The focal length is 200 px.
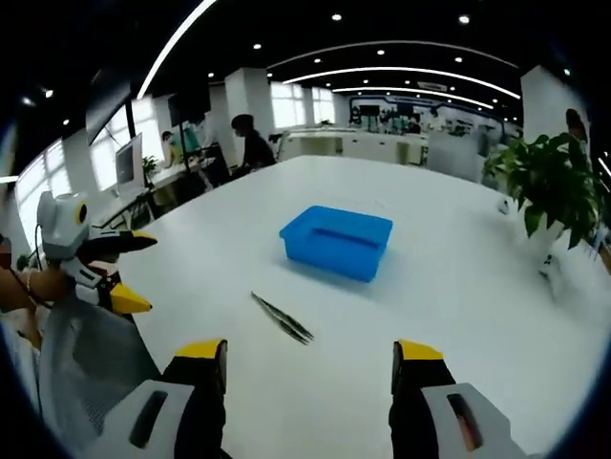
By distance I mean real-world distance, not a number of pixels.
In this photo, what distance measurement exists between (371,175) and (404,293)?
60.0 centimetres

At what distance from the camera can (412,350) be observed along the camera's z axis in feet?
0.267

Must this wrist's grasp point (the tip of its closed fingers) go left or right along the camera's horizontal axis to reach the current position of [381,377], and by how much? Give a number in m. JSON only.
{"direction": "right", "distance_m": 0.076}

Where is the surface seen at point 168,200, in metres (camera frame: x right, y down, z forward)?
(-2.001, -0.623, 2.343)

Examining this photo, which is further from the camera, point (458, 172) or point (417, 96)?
point (417, 96)

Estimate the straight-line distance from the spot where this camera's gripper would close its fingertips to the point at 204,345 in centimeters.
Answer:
7.1

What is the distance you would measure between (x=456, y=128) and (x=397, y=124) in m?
1.583

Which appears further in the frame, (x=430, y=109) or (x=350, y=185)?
(x=430, y=109)

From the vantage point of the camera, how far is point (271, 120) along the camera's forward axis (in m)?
3.745

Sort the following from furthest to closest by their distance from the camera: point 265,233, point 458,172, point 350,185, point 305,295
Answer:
point 458,172 → point 350,185 → point 265,233 → point 305,295

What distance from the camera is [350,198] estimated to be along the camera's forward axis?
56.5cm

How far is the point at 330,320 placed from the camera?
9.74 inches

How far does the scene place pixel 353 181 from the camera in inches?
27.38

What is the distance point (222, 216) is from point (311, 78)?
609.1 centimetres

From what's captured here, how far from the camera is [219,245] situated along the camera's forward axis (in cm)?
41.8

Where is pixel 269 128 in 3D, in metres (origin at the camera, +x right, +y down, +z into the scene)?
(-0.829, -2.480, 3.788)

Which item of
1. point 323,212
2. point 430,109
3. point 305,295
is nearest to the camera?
point 305,295

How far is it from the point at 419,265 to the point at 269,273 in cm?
26.0

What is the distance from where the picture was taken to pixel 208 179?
2061mm

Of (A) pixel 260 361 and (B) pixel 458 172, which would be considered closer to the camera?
(A) pixel 260 361

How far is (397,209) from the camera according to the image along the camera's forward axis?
1.604 feet

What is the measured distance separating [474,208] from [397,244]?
15.46 inches

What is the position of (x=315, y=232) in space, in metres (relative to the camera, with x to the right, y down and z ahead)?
(0.015, -0.023, 0.416)

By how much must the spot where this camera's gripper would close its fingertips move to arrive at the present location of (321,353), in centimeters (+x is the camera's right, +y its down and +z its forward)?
(1.1, 6.5, 8.4)

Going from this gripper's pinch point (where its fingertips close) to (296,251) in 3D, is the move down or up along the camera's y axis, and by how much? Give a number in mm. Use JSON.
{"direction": "up", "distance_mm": 48}

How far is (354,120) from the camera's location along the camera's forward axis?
192.13 inches

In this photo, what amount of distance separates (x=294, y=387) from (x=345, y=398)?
5.5 centimetres
